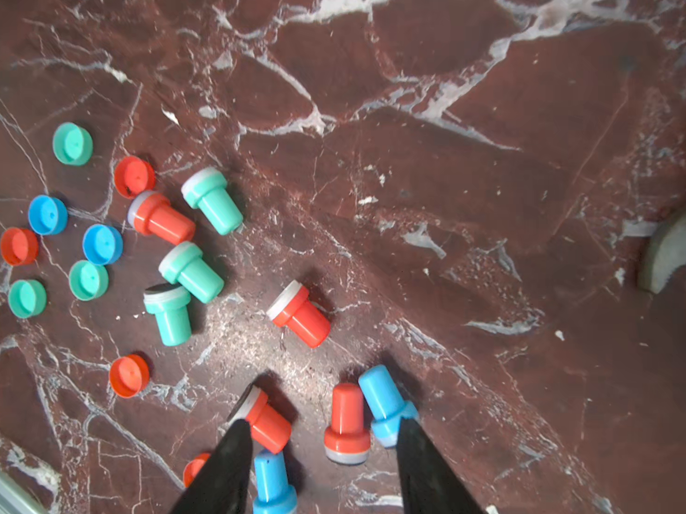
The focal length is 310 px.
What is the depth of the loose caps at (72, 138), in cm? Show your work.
Physical span ≈ 2.8 cm
Edges: (72, 123), (72, 165)
Span in the image = 165 − 123 = 42 px
Depth = focal length × physical span ÷ span in the image = 310 × 2.8 ÷ 42 = 20.7 cm
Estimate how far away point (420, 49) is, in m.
0.179
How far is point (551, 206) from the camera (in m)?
0.167
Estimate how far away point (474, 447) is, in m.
0.179
